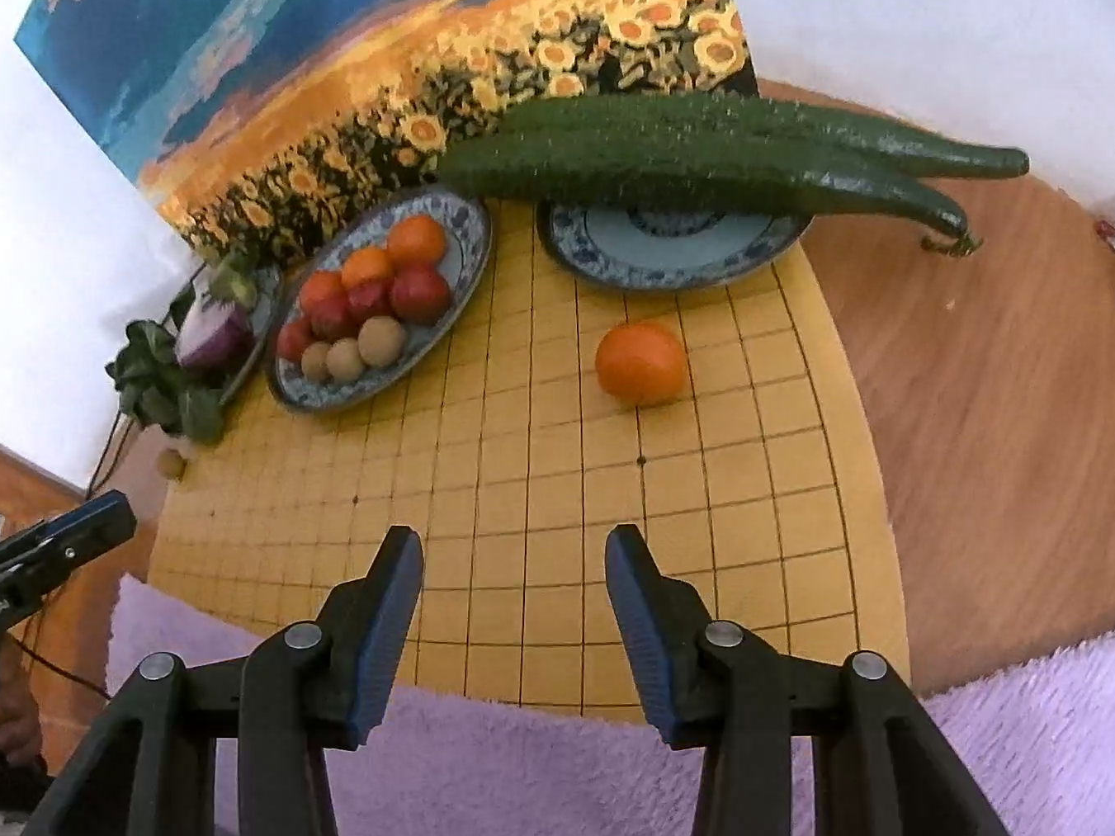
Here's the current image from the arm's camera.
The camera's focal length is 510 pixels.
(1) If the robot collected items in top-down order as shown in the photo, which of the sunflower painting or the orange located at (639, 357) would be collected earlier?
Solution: The sunflower painting
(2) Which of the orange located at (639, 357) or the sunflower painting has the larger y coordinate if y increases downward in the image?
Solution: The orange
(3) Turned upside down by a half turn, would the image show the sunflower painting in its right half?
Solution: Yes
